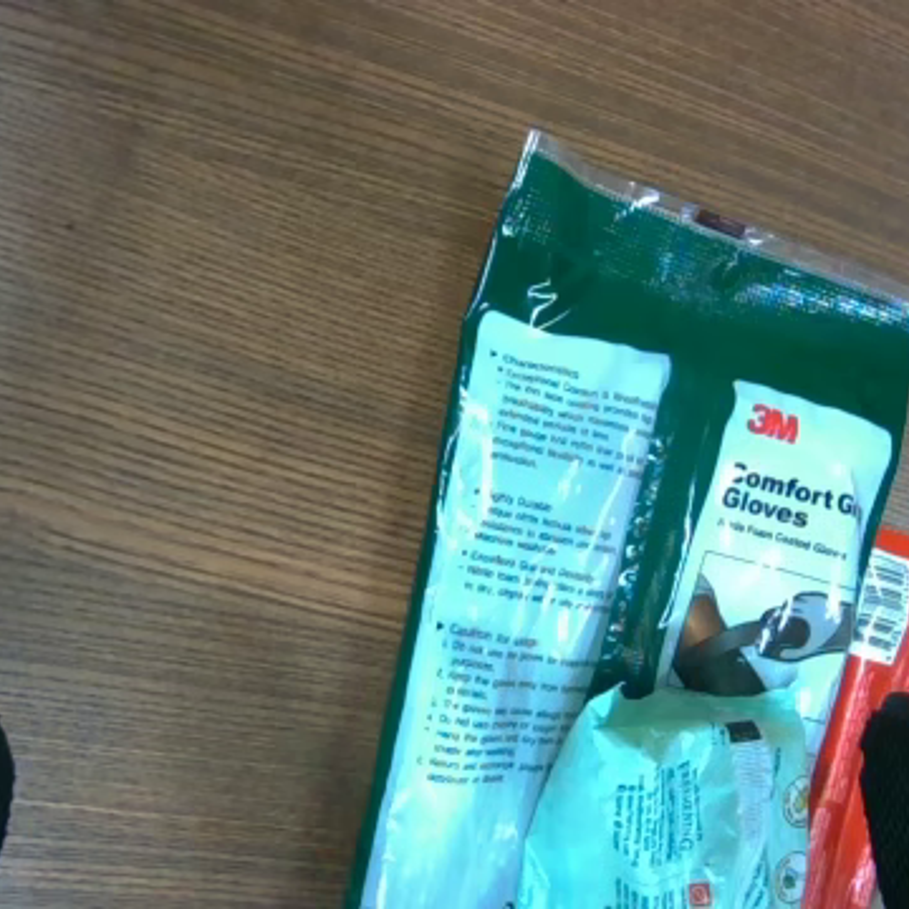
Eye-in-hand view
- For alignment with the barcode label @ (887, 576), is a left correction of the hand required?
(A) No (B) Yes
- A
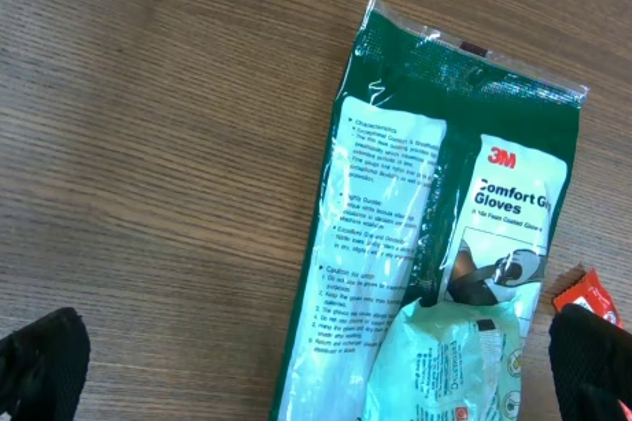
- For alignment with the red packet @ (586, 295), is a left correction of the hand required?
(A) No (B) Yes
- A
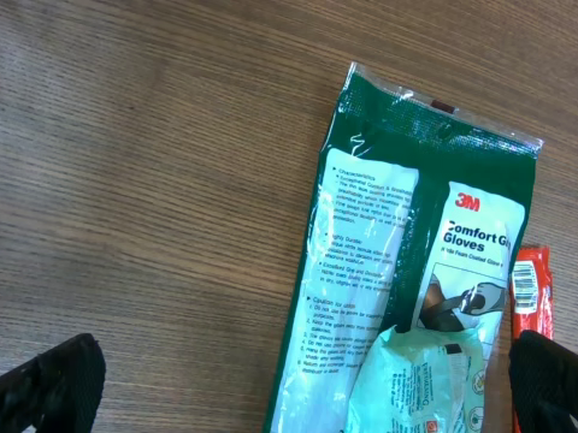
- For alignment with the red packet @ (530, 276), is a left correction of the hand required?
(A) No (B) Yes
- A
